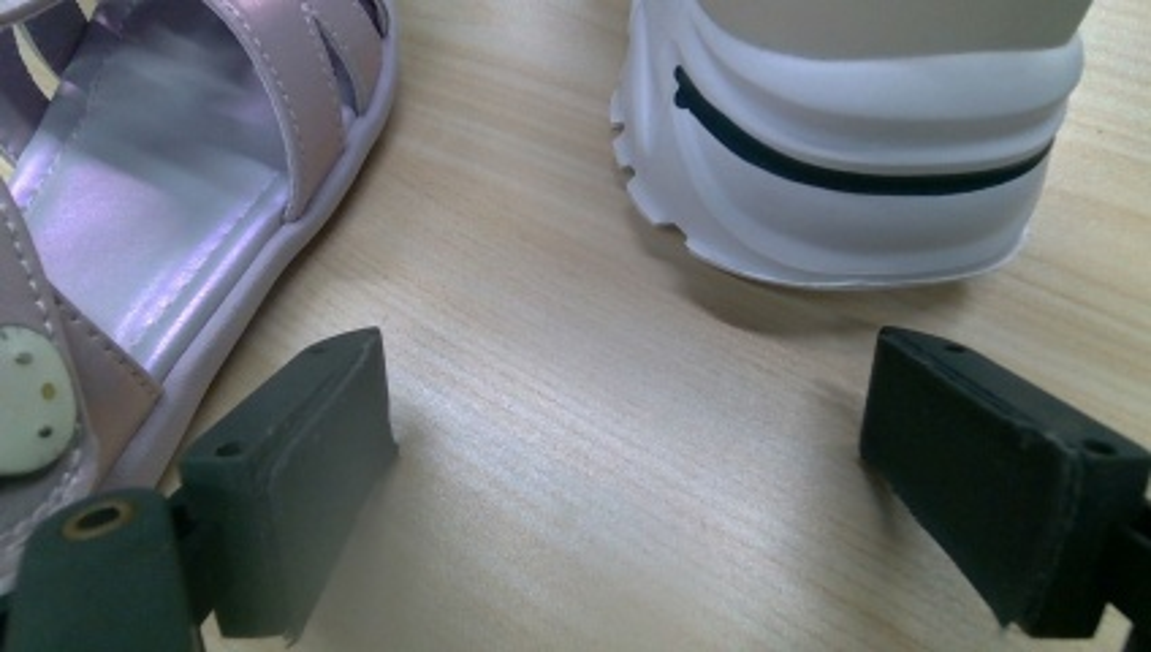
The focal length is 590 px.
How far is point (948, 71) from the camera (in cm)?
8.2
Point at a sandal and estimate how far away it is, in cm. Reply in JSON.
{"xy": [175, 229], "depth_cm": 11.0}
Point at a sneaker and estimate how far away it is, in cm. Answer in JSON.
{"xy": [845, 150], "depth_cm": 8.8}
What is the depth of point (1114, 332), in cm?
11.2
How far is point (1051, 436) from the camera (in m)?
0.061
